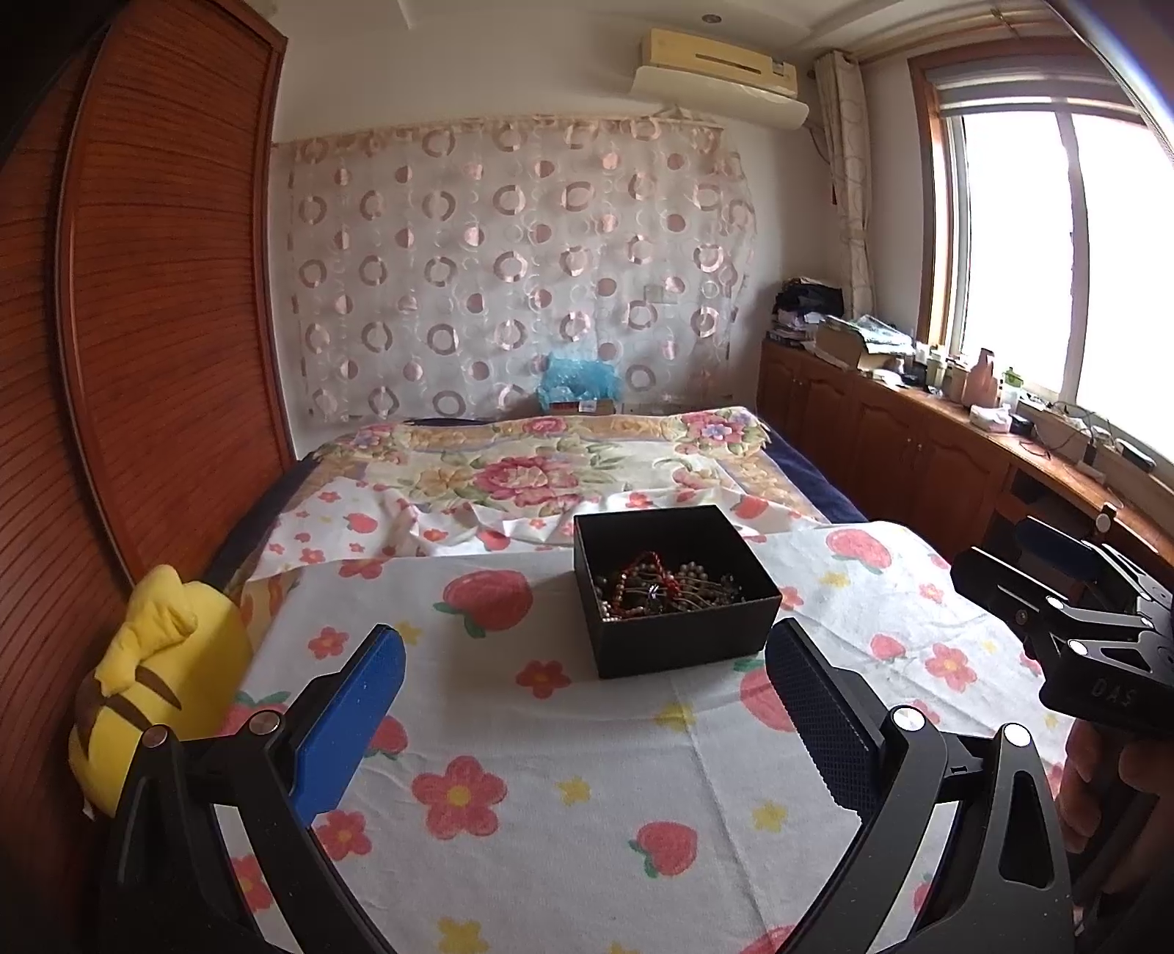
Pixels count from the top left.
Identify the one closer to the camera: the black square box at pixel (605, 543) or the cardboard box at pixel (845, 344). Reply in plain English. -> The closer one is the black square box.
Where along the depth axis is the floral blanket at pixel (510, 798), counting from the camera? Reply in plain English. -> Its depth is about 209 mm.
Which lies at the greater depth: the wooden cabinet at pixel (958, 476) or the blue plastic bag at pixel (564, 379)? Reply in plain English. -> The blue plastic bag is more distant.
